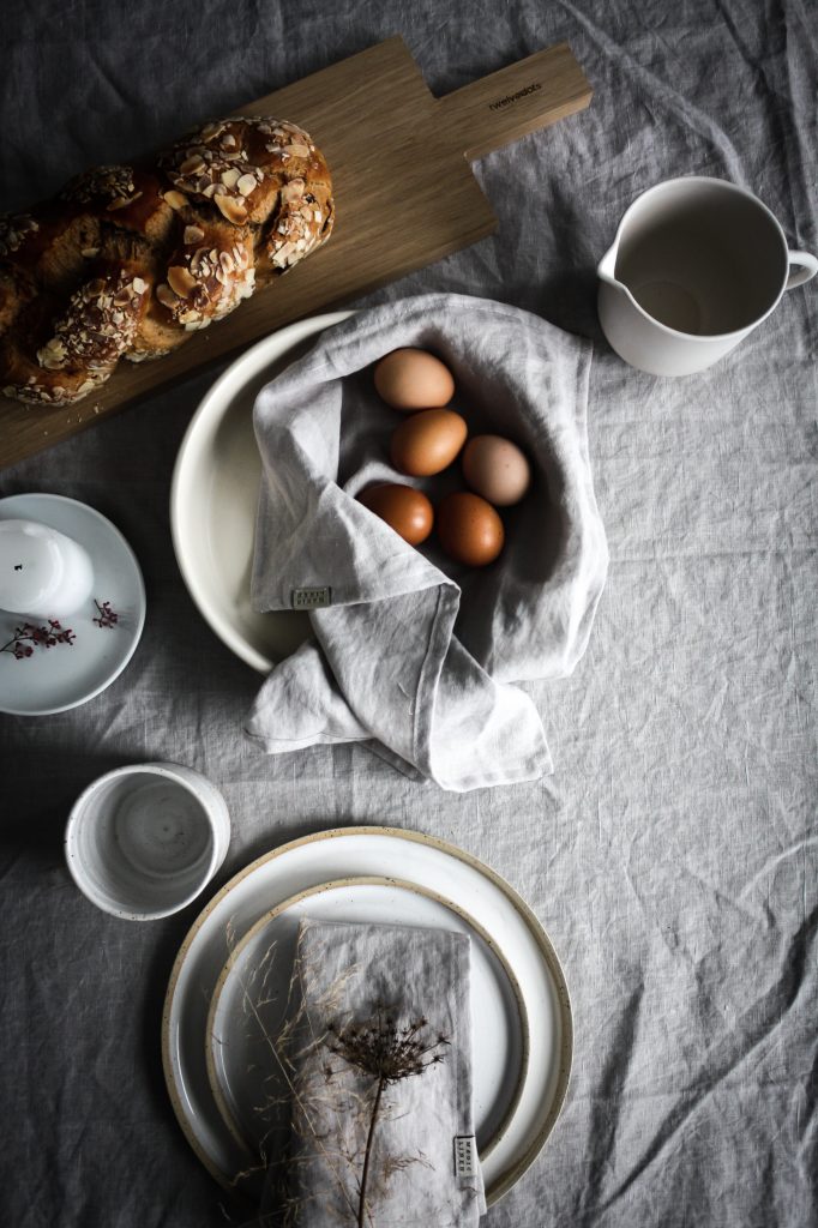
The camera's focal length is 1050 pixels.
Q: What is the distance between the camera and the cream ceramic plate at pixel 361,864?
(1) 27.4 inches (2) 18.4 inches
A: (1) 27.4 inches
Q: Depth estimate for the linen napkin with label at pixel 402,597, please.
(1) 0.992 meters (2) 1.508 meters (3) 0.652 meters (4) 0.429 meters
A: (3) 0.652 meters
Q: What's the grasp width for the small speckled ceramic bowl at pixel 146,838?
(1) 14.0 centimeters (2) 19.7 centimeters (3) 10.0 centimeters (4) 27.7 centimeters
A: (3) 10.0 centimeters
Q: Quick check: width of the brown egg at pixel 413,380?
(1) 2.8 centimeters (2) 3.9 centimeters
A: (2) 3.9 centimeters
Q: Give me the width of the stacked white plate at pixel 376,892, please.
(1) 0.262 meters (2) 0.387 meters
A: (1) 0.262 meters
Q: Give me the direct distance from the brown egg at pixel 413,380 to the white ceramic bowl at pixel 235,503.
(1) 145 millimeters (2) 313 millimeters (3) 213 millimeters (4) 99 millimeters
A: (1) 145 millimeters
